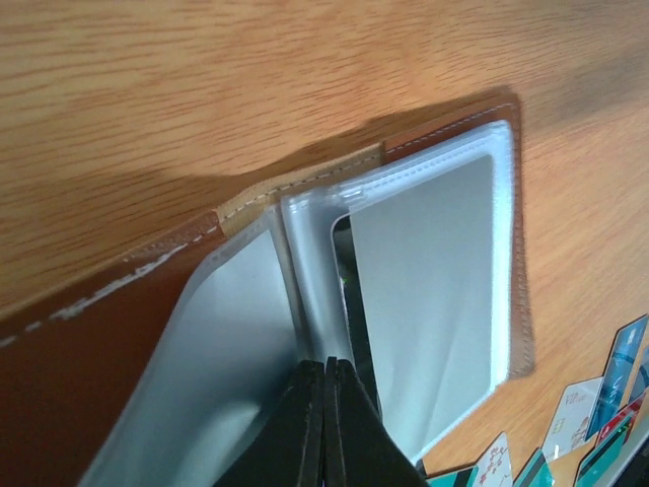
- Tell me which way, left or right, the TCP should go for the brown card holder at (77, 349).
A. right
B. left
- B.
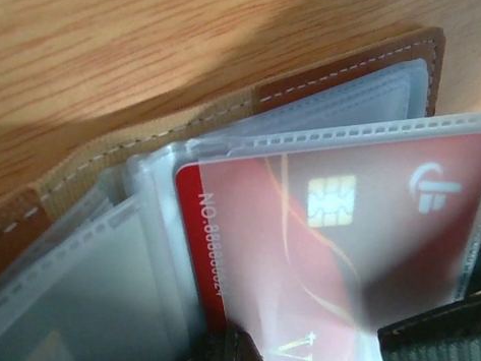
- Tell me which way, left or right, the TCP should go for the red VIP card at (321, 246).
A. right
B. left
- A.
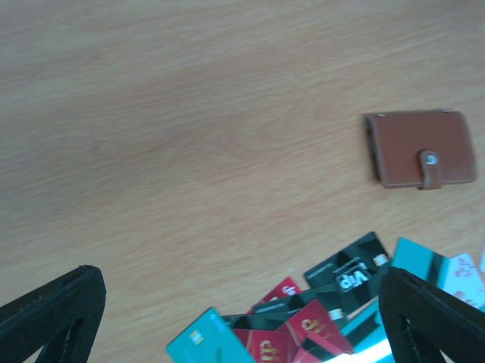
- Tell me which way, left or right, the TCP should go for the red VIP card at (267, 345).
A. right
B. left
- A.
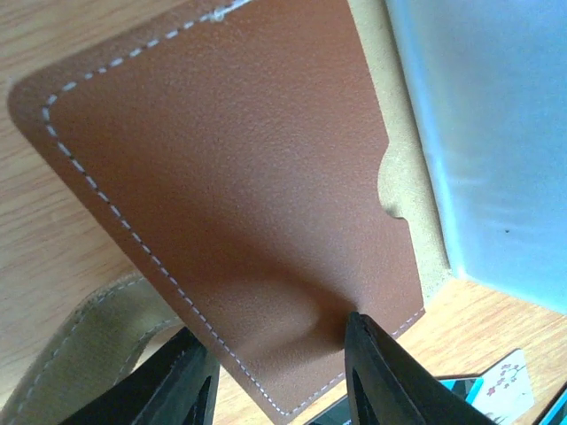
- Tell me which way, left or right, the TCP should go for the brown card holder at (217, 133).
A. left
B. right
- A.
